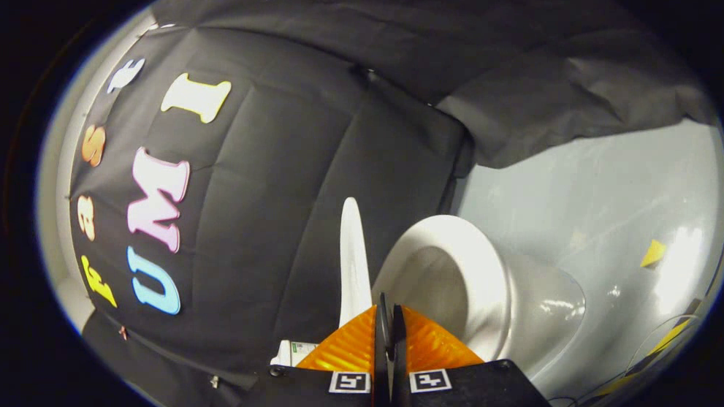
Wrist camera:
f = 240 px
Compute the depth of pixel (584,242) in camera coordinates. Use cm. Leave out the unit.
31.7

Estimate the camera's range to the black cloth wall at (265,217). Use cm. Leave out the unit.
65.7

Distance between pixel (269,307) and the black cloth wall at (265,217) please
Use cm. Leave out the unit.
37.0

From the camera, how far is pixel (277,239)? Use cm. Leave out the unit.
67.4

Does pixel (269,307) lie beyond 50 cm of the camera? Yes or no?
yes

